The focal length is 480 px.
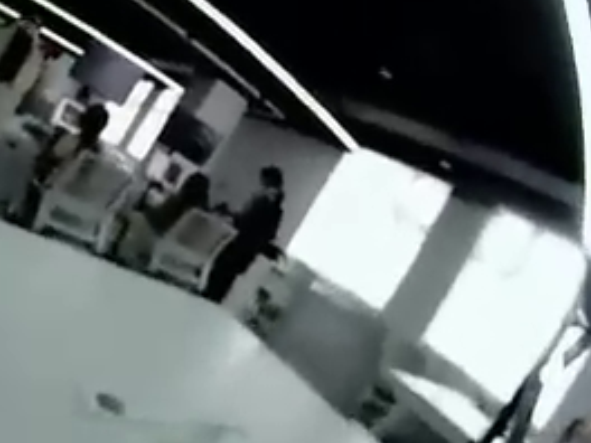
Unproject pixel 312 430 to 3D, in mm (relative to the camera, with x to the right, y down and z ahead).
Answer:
(46, 387, 830)

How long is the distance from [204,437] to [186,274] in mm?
2657

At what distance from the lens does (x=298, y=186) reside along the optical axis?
600.8 centimetres

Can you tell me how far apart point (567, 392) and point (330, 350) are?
9.908ft

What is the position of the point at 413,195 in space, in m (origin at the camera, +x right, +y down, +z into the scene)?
(1.339, -0.296, 5.247)

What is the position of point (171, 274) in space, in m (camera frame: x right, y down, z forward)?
(-0.833, 0.355, 3.100)

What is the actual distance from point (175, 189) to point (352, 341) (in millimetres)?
2200

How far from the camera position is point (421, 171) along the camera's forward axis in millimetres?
5304

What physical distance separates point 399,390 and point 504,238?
2917 mm

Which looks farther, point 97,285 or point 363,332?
point 363,332

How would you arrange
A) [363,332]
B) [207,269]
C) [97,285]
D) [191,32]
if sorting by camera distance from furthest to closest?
[191,32], [207,269], [363,332], [97,285]

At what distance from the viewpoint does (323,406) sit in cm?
102.1

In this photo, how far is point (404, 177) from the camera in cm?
538.7

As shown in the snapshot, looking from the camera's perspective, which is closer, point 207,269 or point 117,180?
point 117,180

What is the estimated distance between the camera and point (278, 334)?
5.283 feet

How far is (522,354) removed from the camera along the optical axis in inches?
156.73

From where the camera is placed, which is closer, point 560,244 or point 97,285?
point 97,285

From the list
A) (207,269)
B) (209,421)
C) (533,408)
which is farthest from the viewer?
(207,269)

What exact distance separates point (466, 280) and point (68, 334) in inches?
177.12

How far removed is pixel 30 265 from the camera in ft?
2.352

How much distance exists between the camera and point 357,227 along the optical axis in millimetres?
5429

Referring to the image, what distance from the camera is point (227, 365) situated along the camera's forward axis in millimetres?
889

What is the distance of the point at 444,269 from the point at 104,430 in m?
4.648
